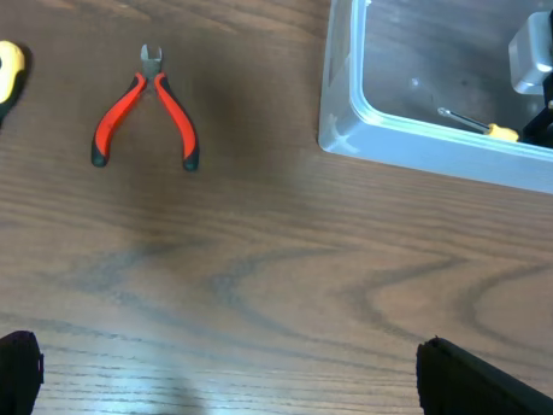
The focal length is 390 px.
### am I lined up on the pliers to within 3.8 cm
[A] No [B] Yes
A

### what is distance of the pliers to the camera
[A] 20.3 cm [B] 30.3 cm [C] 9.1 cm [D] 13.6 cm
B

